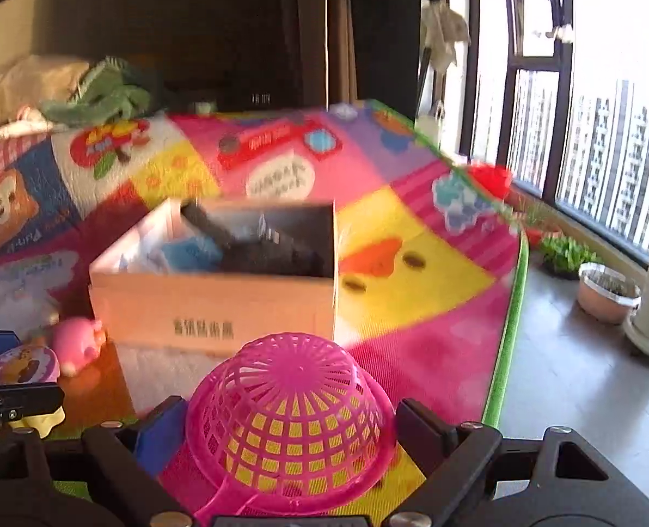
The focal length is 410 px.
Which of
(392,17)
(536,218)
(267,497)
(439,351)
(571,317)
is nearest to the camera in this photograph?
(267,497)

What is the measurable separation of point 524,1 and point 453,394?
10.890 ft

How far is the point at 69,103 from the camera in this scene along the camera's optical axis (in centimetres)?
87.7

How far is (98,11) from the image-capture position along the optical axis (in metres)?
0.98

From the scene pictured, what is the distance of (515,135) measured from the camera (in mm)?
2858

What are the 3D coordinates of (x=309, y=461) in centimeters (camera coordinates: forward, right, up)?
(10.3, -0.3, -5.4)

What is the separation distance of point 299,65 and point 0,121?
904mm

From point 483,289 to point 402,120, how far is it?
0.31 m

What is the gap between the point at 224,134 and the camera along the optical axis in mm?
519

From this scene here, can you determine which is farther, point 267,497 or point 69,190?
point 69,190

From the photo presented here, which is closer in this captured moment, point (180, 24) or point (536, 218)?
point (180, 24)

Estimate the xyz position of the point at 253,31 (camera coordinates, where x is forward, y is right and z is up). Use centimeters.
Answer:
(99.9, -18.2, 66.1)

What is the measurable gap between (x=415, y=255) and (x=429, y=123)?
1.01m

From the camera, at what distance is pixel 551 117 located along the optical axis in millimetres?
2362

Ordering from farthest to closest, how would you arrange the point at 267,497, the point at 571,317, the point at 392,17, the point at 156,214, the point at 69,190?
the point at 571,317 → the point at 392,17 → the point at 69,190 → the point at 156,214 → the point at 267,497

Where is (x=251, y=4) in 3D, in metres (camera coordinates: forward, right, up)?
(0.985, -0.189, 0.757)

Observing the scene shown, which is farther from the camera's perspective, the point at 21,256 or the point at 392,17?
the point at 392,17

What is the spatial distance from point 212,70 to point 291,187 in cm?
72.2

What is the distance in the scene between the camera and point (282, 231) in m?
0.46

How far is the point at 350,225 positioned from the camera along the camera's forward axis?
499mm

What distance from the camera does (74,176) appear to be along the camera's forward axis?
0.51m

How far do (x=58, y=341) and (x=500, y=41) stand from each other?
347.7 cm

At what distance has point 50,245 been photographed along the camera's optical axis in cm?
48.2
